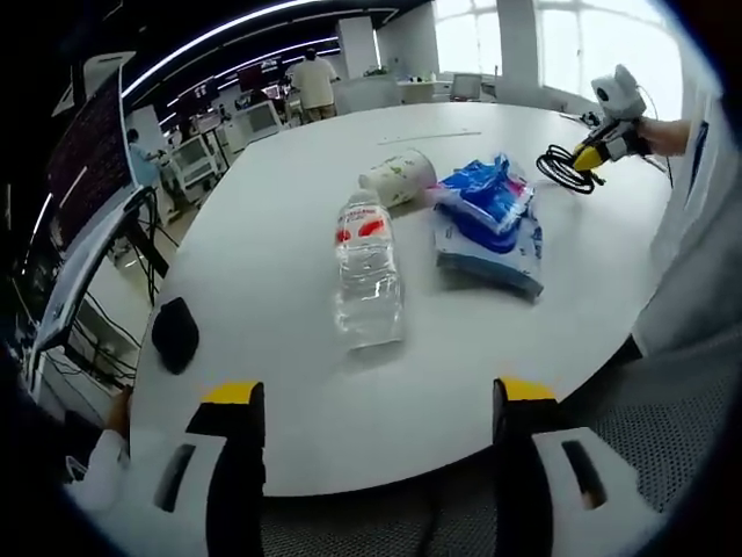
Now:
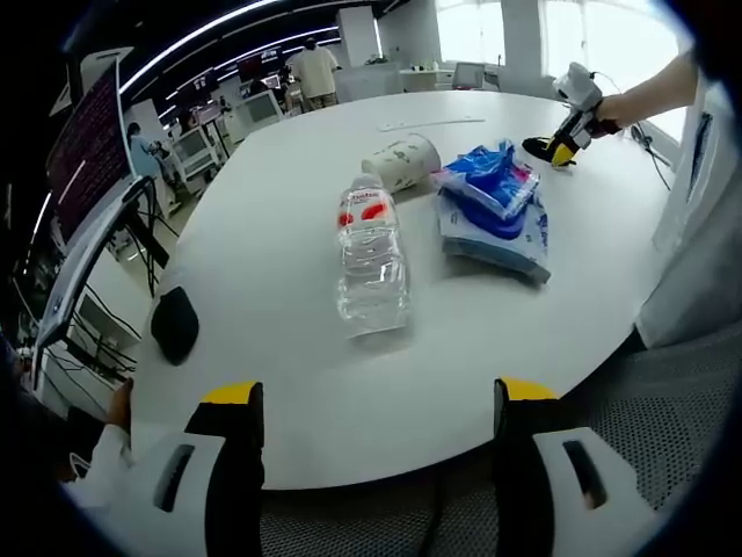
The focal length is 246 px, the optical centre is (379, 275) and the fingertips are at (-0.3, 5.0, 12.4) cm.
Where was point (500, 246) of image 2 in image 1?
[493, 260]
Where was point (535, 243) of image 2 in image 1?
[528, 256]
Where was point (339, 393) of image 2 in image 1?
[336, 403]
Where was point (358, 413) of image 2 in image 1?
[355, 422]
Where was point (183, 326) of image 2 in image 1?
[183, 336]
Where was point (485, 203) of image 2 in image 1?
[480, 218]
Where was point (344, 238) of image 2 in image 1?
[342, 253]
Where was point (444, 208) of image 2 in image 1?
[439, 223]
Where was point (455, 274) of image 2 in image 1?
[449, 288]
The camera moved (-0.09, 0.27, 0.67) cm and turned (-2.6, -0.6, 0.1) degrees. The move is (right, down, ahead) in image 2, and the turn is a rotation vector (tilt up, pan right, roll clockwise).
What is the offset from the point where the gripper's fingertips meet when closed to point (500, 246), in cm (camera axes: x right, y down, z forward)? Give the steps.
Same point in image 1: (493, 260)
Lens distortion: small
Without the rotation = (493, 260) rotated by (2.6, 0.6, -0.1) degrees = (497, 248)
Parallax in x = 497 - 500 = -3 px, too small to triangulate
Depth by eye ~ 19.3 cm
Right of the camera ~ 10.4 cm
Down from the camera ~ -2.5 cm
Offset = (right, down, depth) - fingertips = (10.4, -2.5, 19.3) - (-0.3, 5.0, 12.4) = (10.7, -7.5, 6.9) cm
Would the fingertips close on that exact spot? no
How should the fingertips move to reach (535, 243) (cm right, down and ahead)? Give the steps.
Same point in image 1: (528, 256)
Lens distortion: too large to triangulate
Depth by eye ~ 20.7 cm
Right of the camera ~ 15.4 cm
Down from the camera ~ -3.2 cm
Offset = (right, down, depth) - fingertips = (15.4, -3.2, 20.7) - (-0.3, 5.0, 12.4) = (15.7, -8.2, 8.3) cm
Would the fingertips close on that exact spot? no
